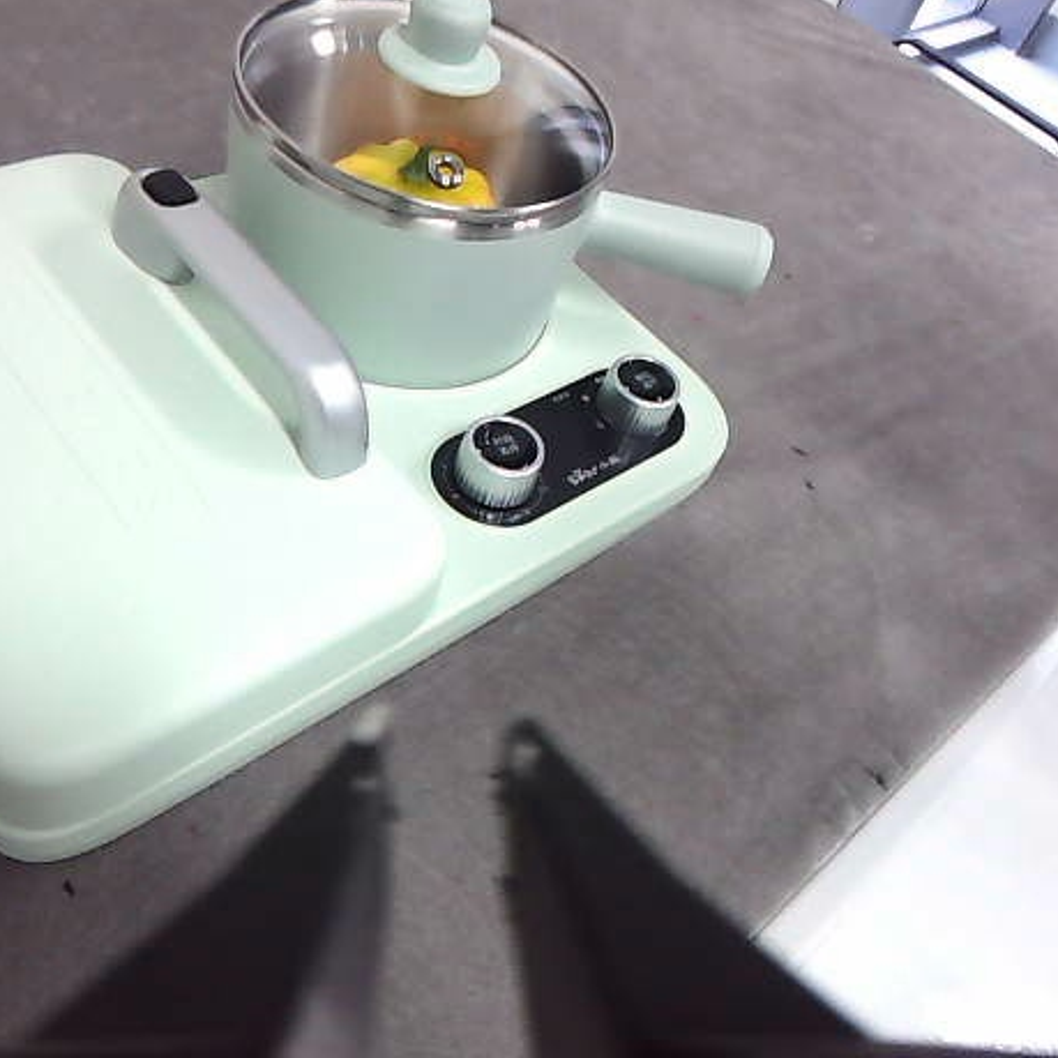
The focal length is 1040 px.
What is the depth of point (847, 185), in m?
0.75
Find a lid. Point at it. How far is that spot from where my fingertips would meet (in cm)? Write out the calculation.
Where the fingertips would meet: at (457, 756), depth ≈ 12.3 cm
Lid: at (402, 102), depth ≈ 42.9 cm
Ahead = object depth - fingertip depth = 42.9 - 12.3 = 30.6 cm
Right of the fingertips ≈ -2.0 cm
Down from the fingertips ≈ -19.5 cm
Total distance = √(ahead² + right² + down²) = √(30.6² + (-2.0)² + (-19.5)²) = 36.3 cm
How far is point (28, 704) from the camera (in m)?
0.29
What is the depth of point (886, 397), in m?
0.61
